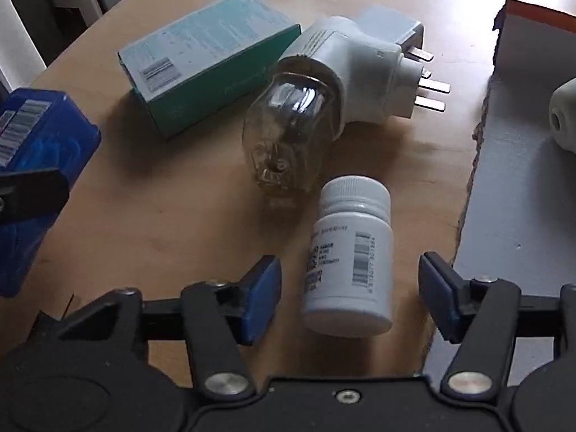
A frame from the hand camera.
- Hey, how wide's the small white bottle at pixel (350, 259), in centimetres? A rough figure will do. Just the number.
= 3
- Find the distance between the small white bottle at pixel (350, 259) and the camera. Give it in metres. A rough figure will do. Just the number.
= 0.13
